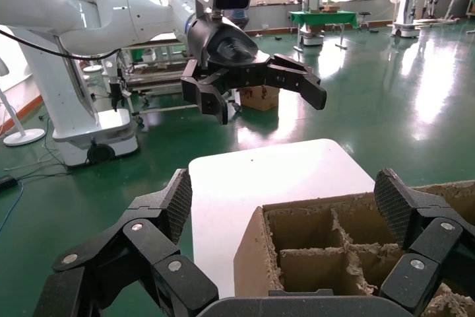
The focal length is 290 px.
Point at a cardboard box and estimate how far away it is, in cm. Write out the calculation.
Pixel: (259, 97)
Edge pixels: (241, 98), (278, 98)
Size in the image = 278 − 241 = 37 px
Real size ≈ 44.0 cm
Distance from the camera = focal length × real size / size in the image = 290 × 44.0 / 37 = 344.9 cm
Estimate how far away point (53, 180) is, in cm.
233.0
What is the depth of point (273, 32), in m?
7.450
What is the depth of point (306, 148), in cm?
107.7
